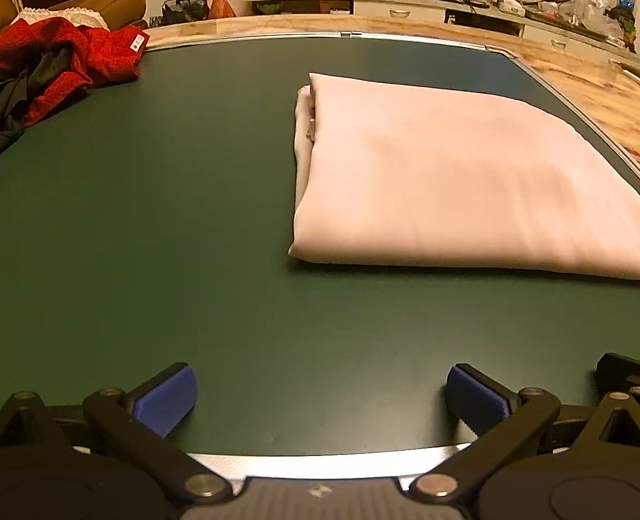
<question>Next: point (425, 5) or point (76, 59), which is closer to the camera?
A: point (425, 5)
B: point (76, 59)</question>
<answer>B</answer>
<question>Distance of point (329, 368) from the lens?
A: 16.7 centimetres
B: 24.5 centimetres
C: 11.3 centimetres
D: 36.0 centimetres</question>
<answer>A</answer>
<question>the depth at point (231, 70)?
A: 42.8 centimetres
B: 77.4 centimetres</question>
<answer>A</answer>
